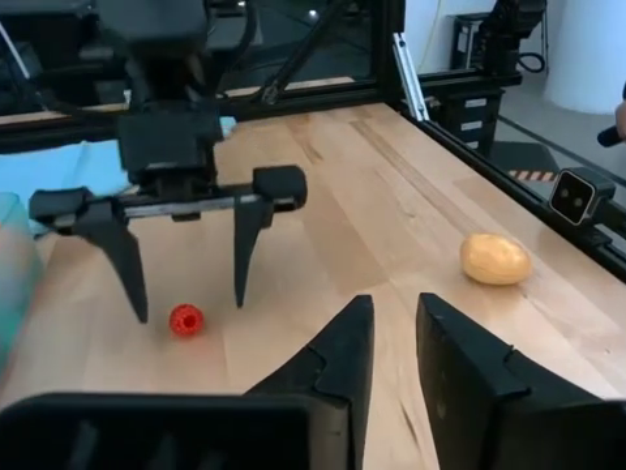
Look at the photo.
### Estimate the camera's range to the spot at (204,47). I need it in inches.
The spot at (204,47) sits about 10.8 in away.

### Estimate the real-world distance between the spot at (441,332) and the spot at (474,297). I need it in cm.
It's about 27.9 cm.

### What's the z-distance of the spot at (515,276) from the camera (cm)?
Estimated at 32.6 cm.

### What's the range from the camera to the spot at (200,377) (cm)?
It's roughly 29.1 cm from the lens.

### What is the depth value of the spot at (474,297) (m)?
The spot at (474,297) sits about 0.333 m away.

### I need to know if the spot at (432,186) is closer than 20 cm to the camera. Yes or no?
no

